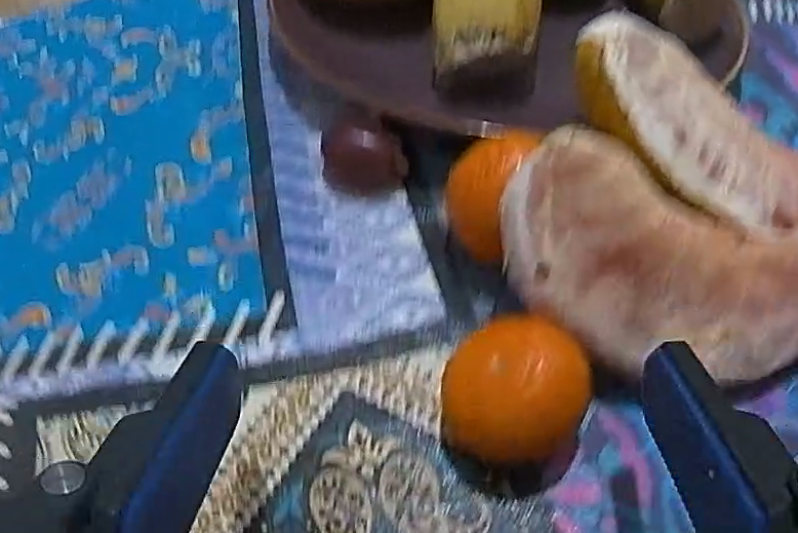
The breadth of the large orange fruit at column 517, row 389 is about 0.032 metres.
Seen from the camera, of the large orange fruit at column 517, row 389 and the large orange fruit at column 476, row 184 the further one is the large orange fruit at column 476, row 184.
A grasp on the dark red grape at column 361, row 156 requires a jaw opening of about 0.027 metres.
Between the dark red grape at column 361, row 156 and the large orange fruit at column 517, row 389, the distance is 0.090 metres.
